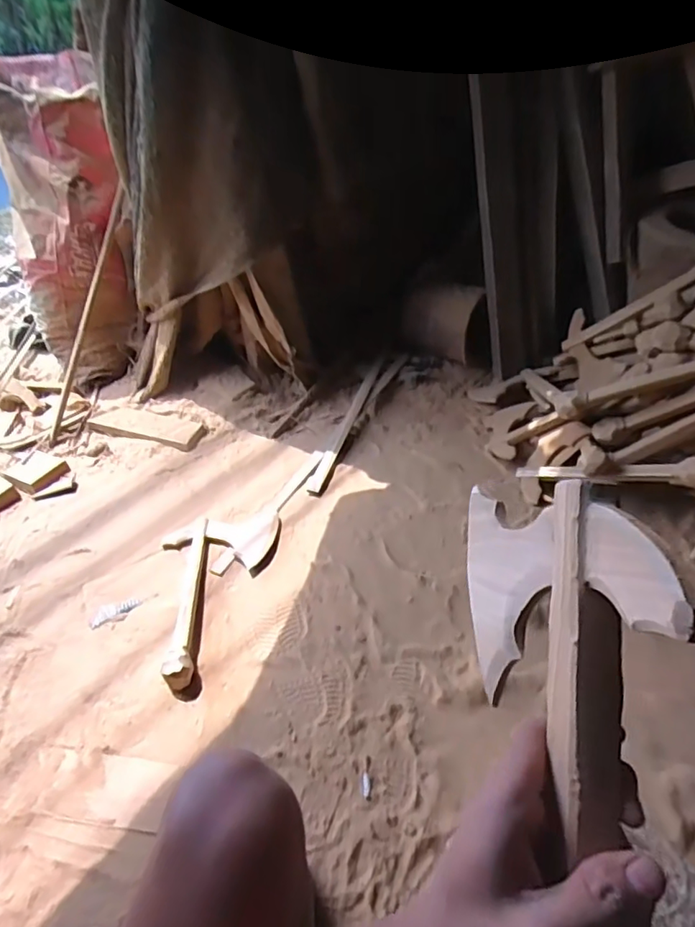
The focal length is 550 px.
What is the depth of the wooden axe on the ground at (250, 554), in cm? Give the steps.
Edge pixels: (270, 507), (165, 683)
Physical span ≈ 39.9 cm
Apparent span = √((270 - 165)² + (683 - 507)²) = 205 px
Depth = focal length × physical span / apparent span = 550 × 39.9 / 205 = 107.0 cm
